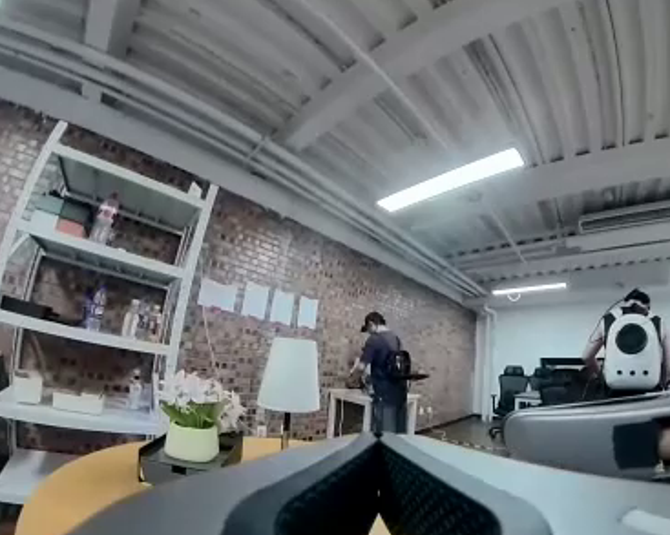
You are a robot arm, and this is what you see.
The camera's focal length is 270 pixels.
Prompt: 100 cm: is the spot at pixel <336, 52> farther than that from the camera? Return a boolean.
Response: true

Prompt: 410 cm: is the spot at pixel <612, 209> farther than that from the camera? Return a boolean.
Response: false

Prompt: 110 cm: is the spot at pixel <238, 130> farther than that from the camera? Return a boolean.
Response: true

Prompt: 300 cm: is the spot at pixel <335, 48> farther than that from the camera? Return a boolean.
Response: false

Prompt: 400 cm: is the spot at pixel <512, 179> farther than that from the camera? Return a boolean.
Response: false

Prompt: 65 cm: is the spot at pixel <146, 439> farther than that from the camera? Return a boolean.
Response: true

